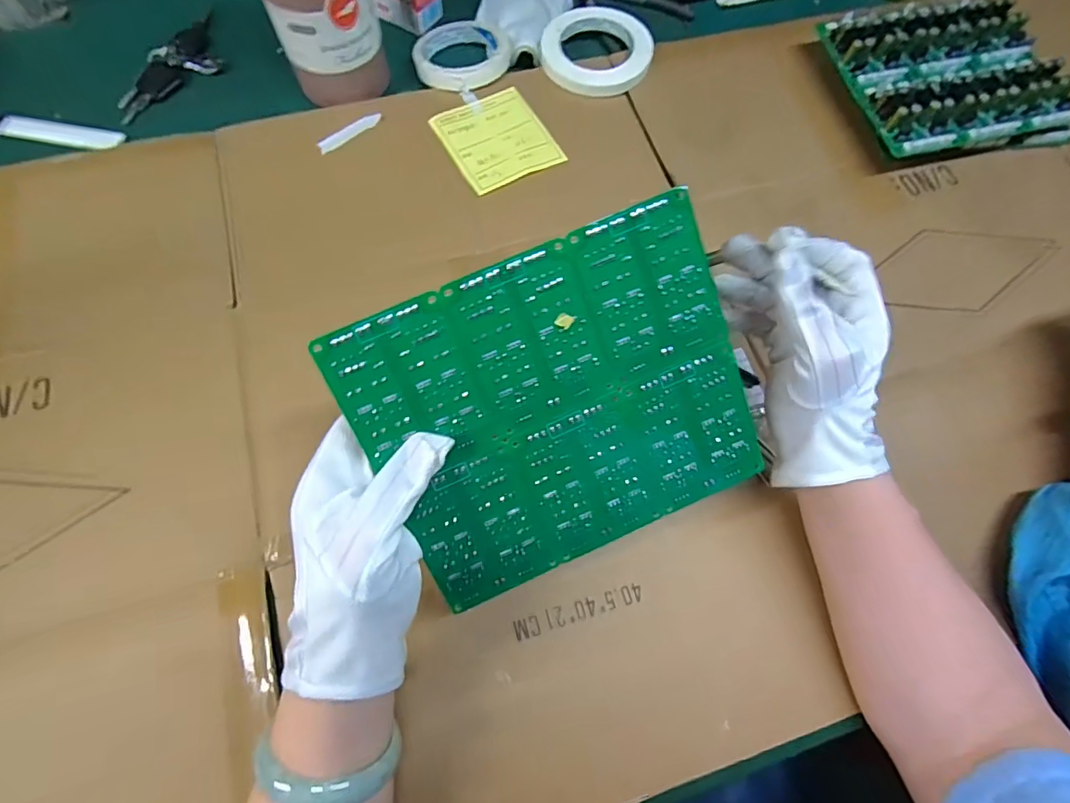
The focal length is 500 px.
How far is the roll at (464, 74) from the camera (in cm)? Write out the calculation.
Edge pixels: (411, 56), (512, 56)
Physical size ≈ 10.3 cm
Size in pixels = 512 − 411 = 101 px
Distance from the camera = focal length × physical size ÷ size in pixels = 500 × 10.3 ÷ 101 = 51.0 cm
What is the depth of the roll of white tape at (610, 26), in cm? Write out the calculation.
Edge pixels: (539, 50), (654, 50)
Physical size ≈ 11.9 cm
Size in pixels = 654 − 539 = 115 px
Distance from the camera = focal length × physical size ÷ size in pixels = 500 × 11.9 ÷ 115 = 51.7 cm
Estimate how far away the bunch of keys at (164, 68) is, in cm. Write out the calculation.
Edge pixels: (120, 121), (224, 63)
Physical size ≈ 12.1 cm
Size in pixels = √((224 − 120)² + (121 − 63)²) = 119 px
Distance from the camera = focal length × physical size ÷ size in pixels = 500 × 12.1 ÷ 119 = 50.8 cm
